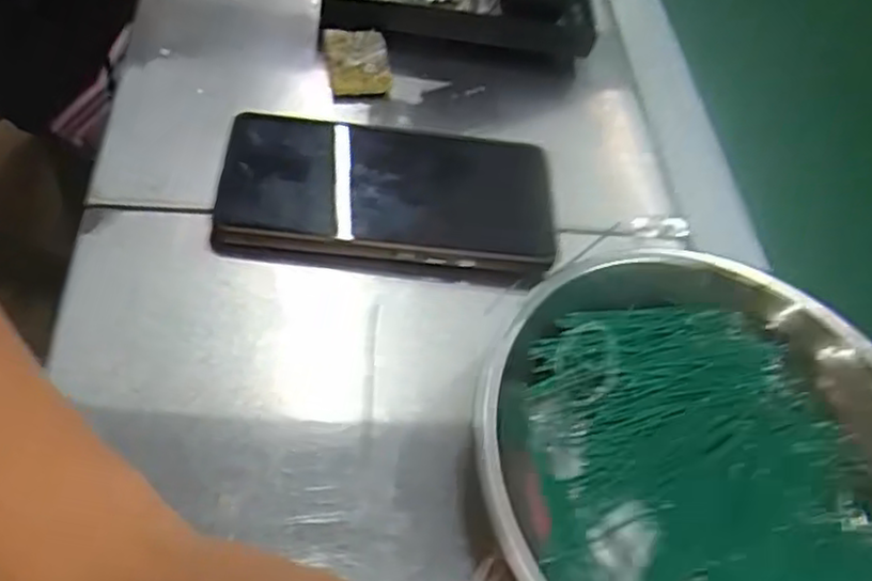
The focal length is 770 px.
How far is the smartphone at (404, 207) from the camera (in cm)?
37.8
